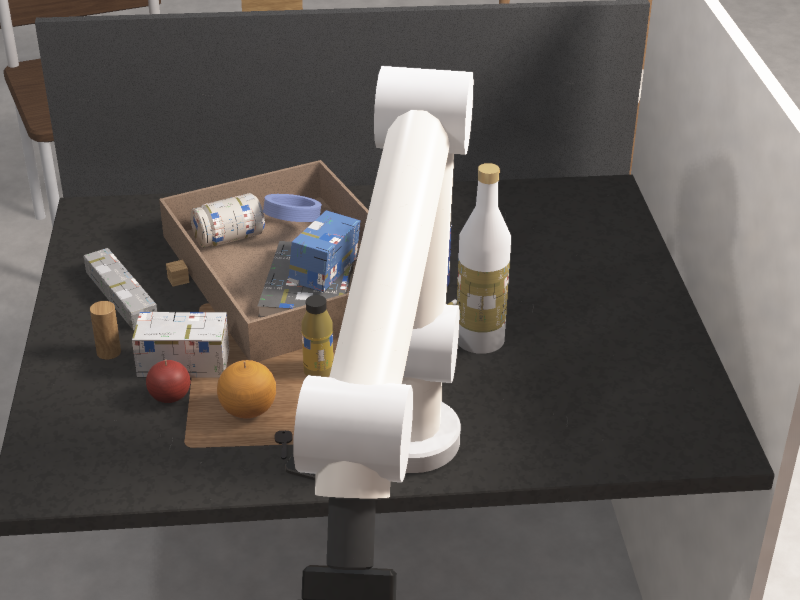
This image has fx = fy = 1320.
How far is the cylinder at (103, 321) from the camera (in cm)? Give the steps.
Real span: about 9.0 cm
Endpoints: (101, 301), (109, 358)
Span in pixels = sqrt((109 - 101)^2 + (358 - 301)^2) = 58 px
Distance from the camera = focal length * real span / span in pixels = 1320 * 9.0 / 58 = 204.8 cm
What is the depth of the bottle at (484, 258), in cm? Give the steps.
Real span: about 7.5 cm
Endpoints: (458, 257), (509, 259)
Span in pixels = sqrt((509 - 458)^2 + (259 - 257)^2) = 51 px
Distance from the camera = focal length * real span / span in pixels = 1320 * 7.5 / 51 = 194.1 cm
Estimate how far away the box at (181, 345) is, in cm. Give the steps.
Real span: about 13.9 cm
Endpoints: (132, 345), (228, 345)
Span in pixels = 228 - 132 = 96 px
Distance from the camera = focal length * real span / span in pixels = 1320 * 13.9 / 96 = 191.1 cm
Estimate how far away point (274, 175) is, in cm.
230.4
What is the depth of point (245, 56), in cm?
234.4
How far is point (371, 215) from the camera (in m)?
1.507
